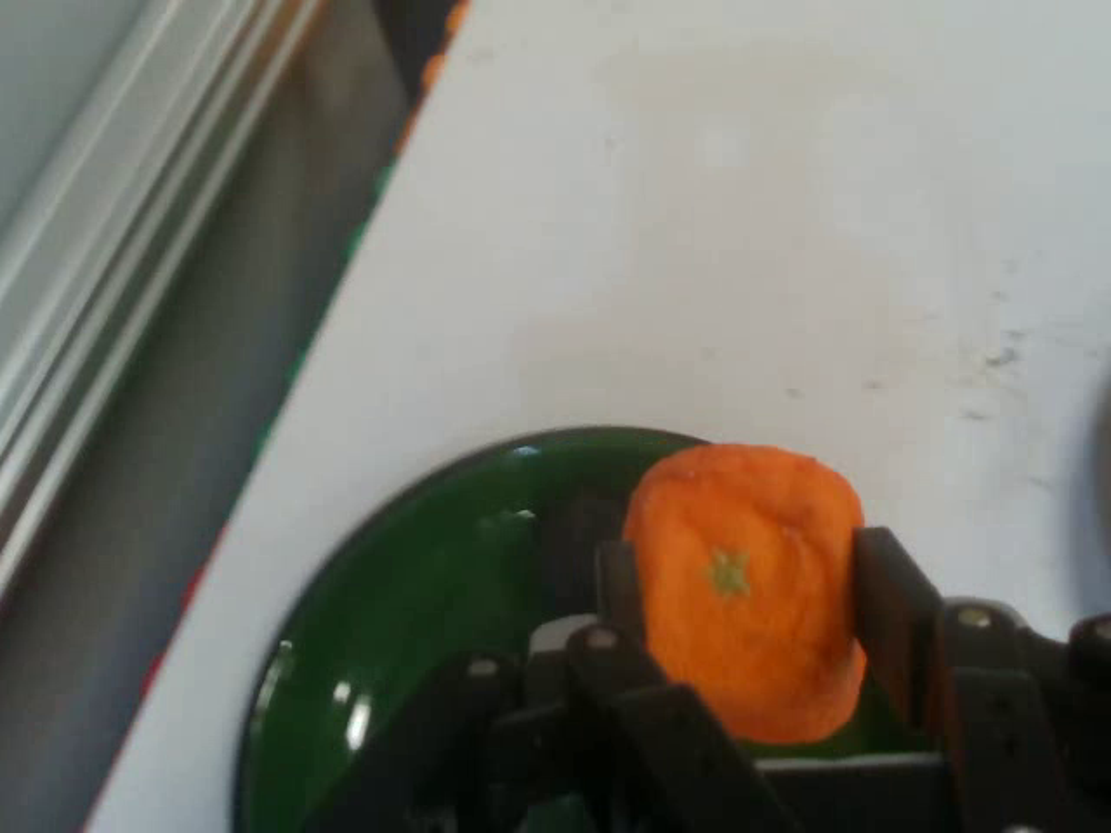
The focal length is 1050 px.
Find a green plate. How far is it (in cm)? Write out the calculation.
Position in the image: (434, 580)
Endpoints: (241, 744), (644, 431)
Size in pixels = sqrt((644 - 241)^2 + (744 - 431)^2) = 510 px
Actual size: about 16.8 cm
Depth = focal length * actual size / size in pixels = 1050 * 16.8 / 510 = 34.6 cm
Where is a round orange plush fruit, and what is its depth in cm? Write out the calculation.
Position in the image: (738, 530)
Endpoints: (742, 446), (746, 736)
Size in pixels = sqrt((746 - 742)^2 + (736 - 446)^2) = 290 px
Actual size: about 5.2 cm
Depth = focal length * actual size / size in pixels = 1050 * 5.2 / 290 = 18.8 cm
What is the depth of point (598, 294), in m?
0.423
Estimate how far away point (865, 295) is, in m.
0.410
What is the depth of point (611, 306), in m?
0.421
